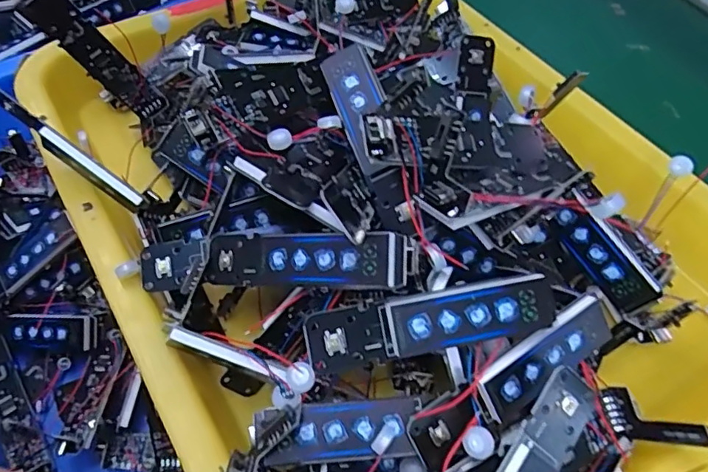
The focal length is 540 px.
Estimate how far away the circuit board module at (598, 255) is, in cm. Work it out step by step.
Opposite edges: (561, 207), (645, 308)
Real size ≈ 5.2 cm
Apparent size = √((645 - 561)² + (308 - 207)²) = 131 px
Depth = focal length × real size / apparent size = 540 × 5.2 / 131 = 21.4 cm
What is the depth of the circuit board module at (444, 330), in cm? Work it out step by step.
Opposite edges: (307, 346), (554, 301)
Real size ≈ 7.9 cm
Apparent size = √((554 - 307)² + (346 - 301)²) = 251 px
Depth = focal length × real size / apparent size = 540 × 7.9 / 251 = 17.0 cm
